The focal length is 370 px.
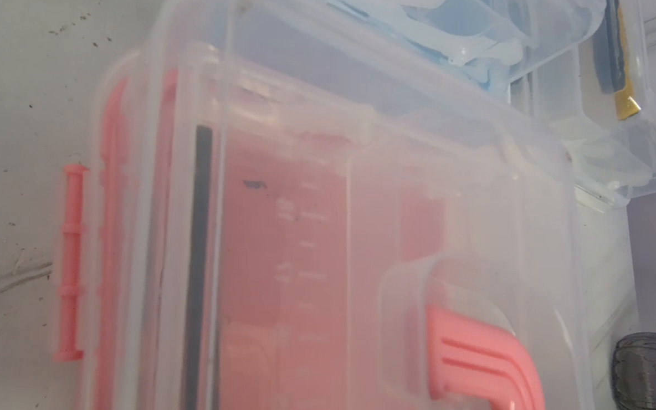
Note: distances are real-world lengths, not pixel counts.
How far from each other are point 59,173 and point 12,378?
0.079 meters

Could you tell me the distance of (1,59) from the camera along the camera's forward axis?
140mm

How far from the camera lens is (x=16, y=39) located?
5.70 inches

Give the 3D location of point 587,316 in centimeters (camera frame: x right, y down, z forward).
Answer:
(26.5, 11.2, 42.9)

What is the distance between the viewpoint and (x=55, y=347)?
12.8cm

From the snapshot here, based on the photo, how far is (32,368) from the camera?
0.410 ft

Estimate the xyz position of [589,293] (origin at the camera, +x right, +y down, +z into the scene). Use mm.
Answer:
(277, 93, 446)

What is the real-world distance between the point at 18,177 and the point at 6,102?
0.030m

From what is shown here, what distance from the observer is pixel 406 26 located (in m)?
0.162

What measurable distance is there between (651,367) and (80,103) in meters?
0.584

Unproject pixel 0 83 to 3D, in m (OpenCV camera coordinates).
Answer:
(-0.134, -0.047, 0.138)

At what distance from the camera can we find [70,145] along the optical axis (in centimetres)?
15.0

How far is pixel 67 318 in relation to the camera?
0.126 m

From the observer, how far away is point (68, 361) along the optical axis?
13.0 cm

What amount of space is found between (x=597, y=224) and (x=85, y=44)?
21.56 inches

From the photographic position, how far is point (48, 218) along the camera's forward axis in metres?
0.139
